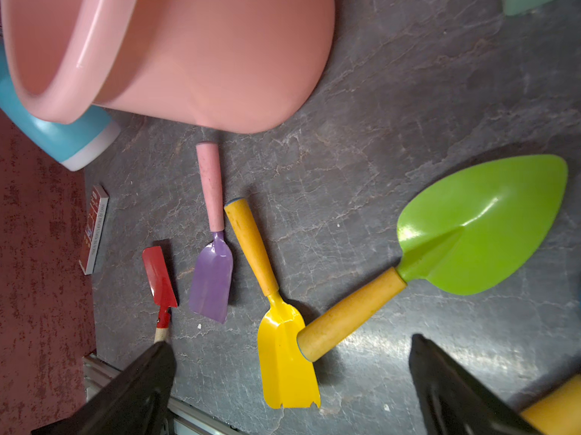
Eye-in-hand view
<question>Length of the purple blade (longest side)?
[1] 101 mm
[2] 158 mm
[3] 64 mm
[4] 41 mm</question>
<answer>1</answer>
<question>What depth does the camera see the purple blade at?
[1] 195 mm
[2] 332 mm</question>
<answer>2</answer>
